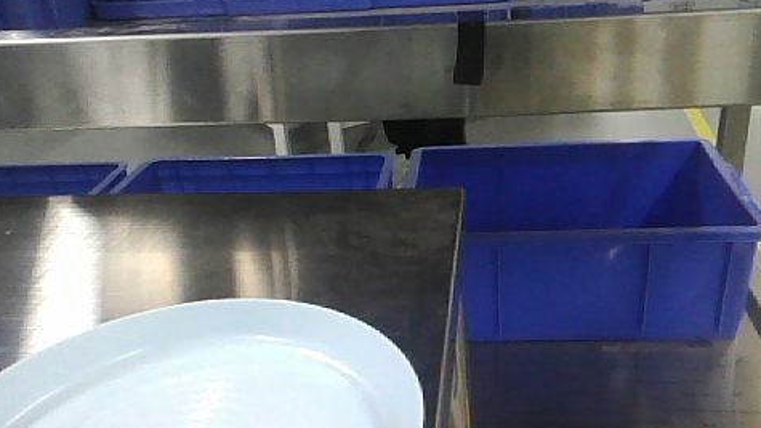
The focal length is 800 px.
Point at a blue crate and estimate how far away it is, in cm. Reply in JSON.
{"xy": [599, 239], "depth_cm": 103.9}
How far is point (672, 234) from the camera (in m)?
1.027
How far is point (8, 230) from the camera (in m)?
0.516
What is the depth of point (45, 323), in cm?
40.7
